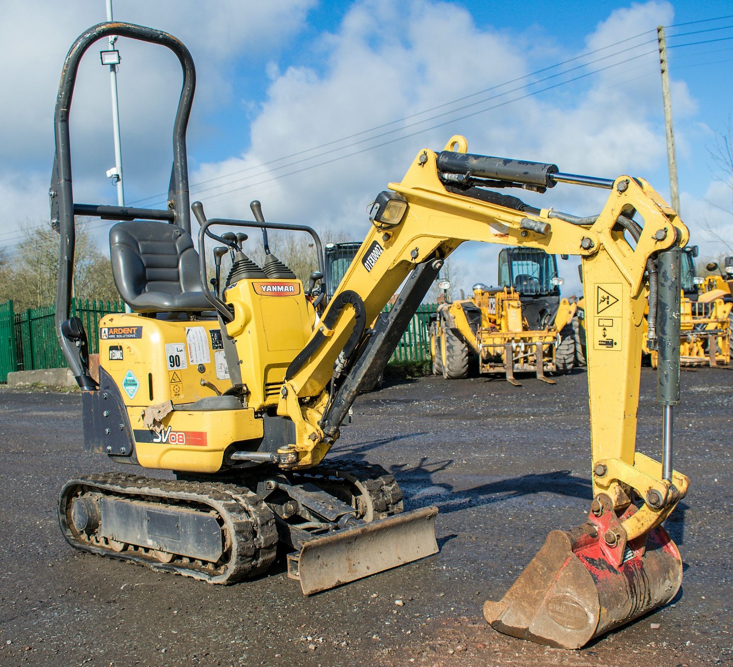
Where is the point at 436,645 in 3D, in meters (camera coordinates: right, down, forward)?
(0.35, 1.55, 3.60)

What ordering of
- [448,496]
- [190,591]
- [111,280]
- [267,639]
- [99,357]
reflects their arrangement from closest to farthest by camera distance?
[267,639], [190,591], [99,357], [448,496], [111,280]

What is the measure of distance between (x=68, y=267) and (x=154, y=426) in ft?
4.82

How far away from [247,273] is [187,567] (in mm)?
2025

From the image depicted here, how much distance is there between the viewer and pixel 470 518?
579 centimetres

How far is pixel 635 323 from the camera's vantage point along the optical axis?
138 inches

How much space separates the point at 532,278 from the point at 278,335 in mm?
13696

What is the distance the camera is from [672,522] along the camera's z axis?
18.0 ft

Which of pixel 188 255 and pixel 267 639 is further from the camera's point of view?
pixel 188 255

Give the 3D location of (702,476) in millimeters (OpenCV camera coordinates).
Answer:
(3168, 1346, 6844)

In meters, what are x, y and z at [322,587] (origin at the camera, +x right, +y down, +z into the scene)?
(-0.26, 1.52, 4.35)

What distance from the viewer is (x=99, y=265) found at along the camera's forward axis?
3017 cm

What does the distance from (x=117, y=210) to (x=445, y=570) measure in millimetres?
3899

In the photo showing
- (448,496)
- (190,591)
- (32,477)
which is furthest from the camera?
(32,477)

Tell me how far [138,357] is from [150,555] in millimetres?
1395

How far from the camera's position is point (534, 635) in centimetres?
356

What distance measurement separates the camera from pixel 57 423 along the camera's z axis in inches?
489

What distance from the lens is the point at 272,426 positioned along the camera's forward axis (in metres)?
4.97

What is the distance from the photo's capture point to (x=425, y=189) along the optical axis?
169 inches

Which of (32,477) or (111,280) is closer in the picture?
(32,477)

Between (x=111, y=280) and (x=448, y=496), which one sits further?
(x=111, y=280)

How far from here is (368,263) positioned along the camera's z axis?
4.64 m

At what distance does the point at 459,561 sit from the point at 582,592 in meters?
1.46
